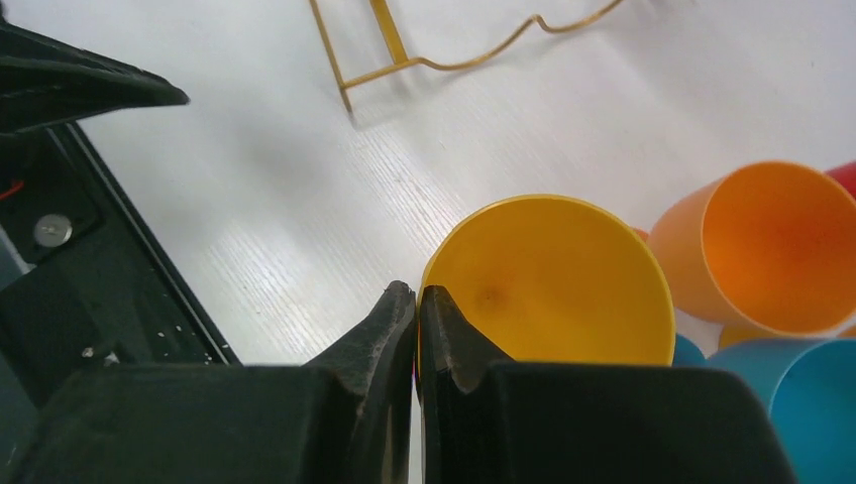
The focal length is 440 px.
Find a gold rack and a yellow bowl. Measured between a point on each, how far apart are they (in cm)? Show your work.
Gold rack: at (402, 61), depth ≈ 34.9 cm
Yellow bowl: at (548, 271), depth ≈ 16.7 cm
Difference across the image ≈ 17.0 cm
Depth difference = 34.9 - 16.7 = 18.2 cm
Total distance = sqrt(difference across the image^2 + depth difference^2) = sqrt(17.0^2 + 18.2^2) = 24.9 cm
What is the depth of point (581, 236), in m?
0.147
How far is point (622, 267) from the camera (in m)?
0.143
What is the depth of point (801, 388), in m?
0.245
